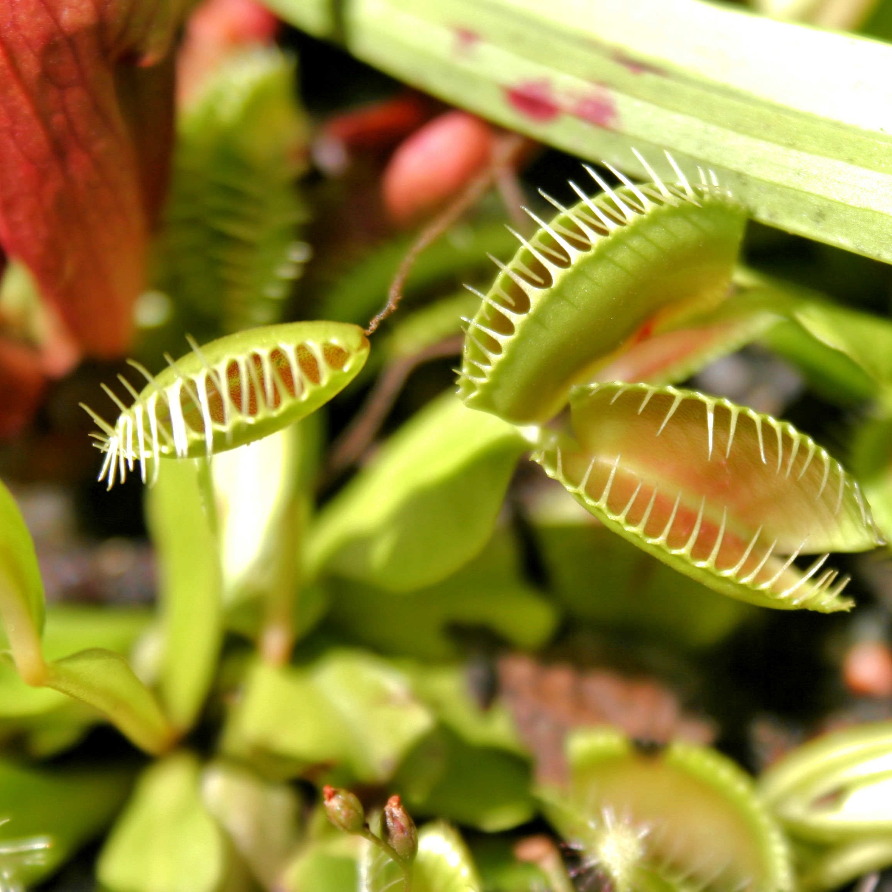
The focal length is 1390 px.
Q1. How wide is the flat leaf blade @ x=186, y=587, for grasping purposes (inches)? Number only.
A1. 0.2

